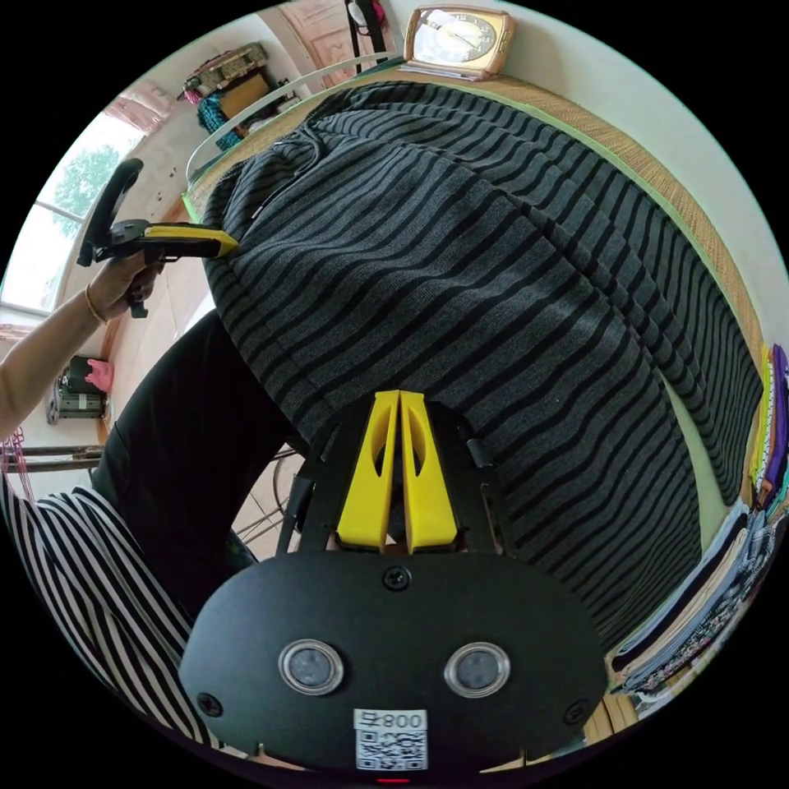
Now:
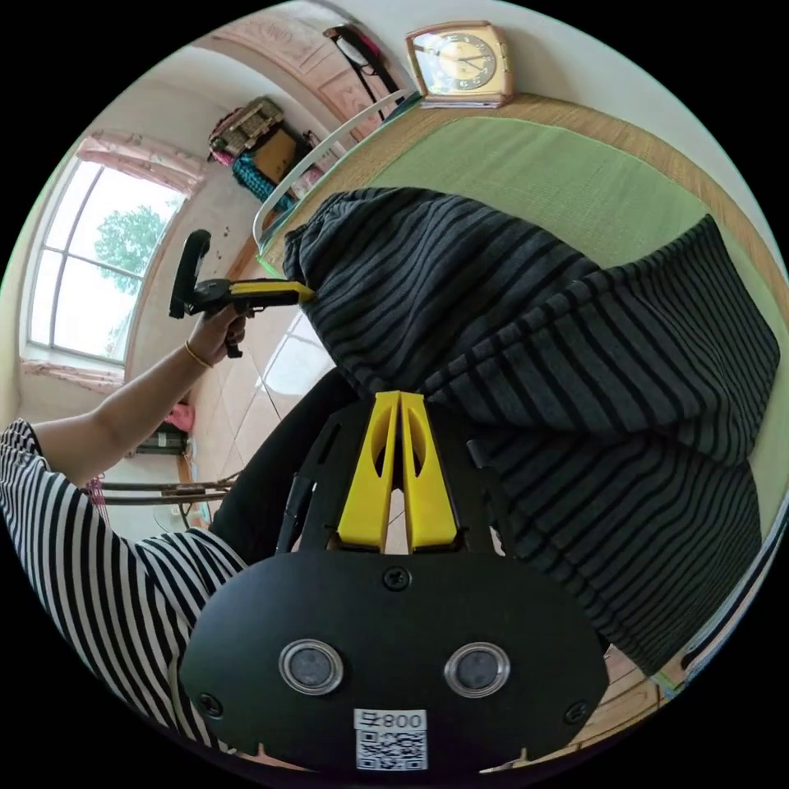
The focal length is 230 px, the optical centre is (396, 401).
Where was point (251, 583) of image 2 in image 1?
on the gripper
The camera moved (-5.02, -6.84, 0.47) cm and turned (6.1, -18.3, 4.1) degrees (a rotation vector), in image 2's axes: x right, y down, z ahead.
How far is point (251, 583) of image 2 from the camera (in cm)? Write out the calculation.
Same point in image 1: it moves with the camera, so can't triangulate
Estimated depth ≈ 3.9 cm
